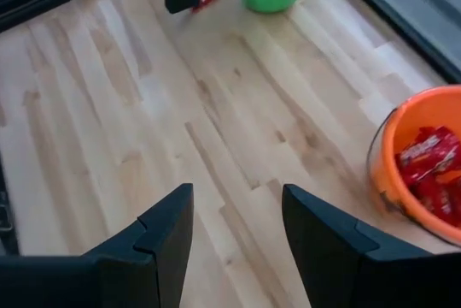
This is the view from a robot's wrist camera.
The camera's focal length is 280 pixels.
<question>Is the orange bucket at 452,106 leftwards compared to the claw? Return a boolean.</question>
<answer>False</answer>
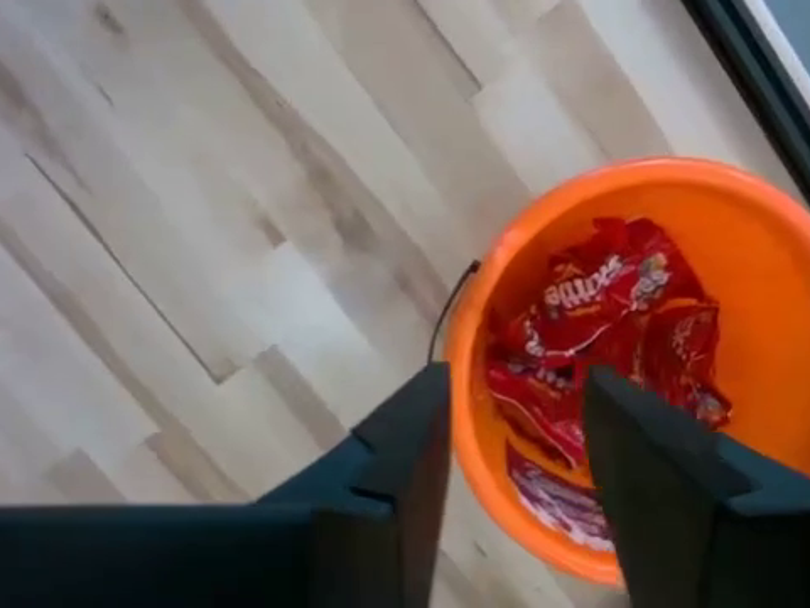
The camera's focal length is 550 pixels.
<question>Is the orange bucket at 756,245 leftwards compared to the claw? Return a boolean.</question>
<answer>False</answer>
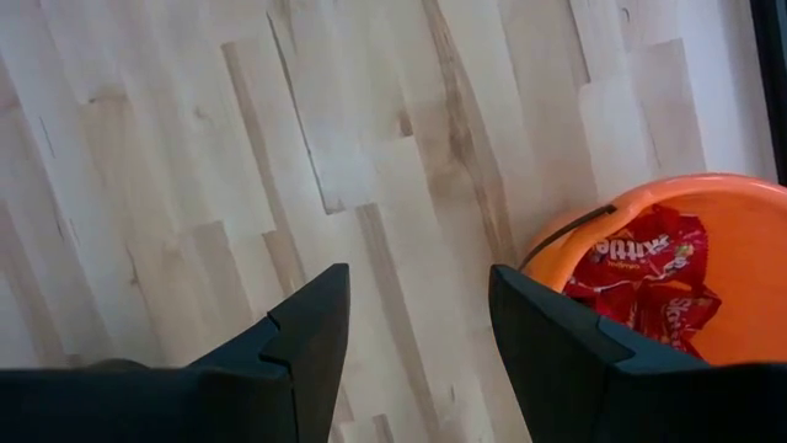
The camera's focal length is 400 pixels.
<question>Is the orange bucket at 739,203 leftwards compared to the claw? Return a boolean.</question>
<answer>False</answer>
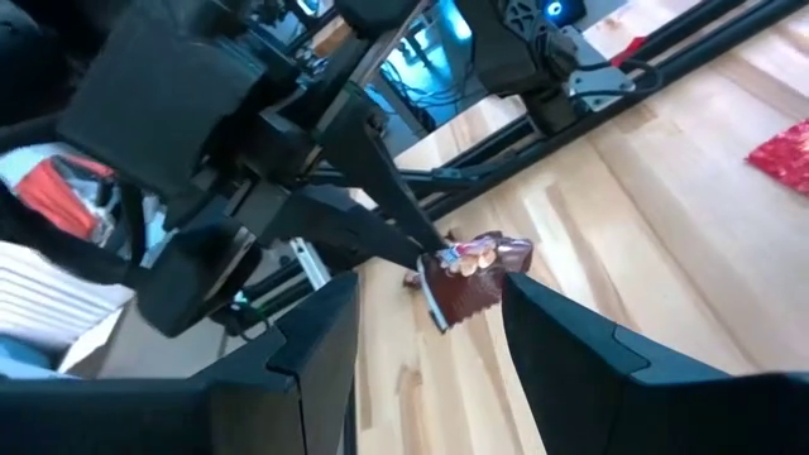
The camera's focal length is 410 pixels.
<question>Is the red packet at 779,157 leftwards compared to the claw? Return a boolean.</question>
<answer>False</answer>
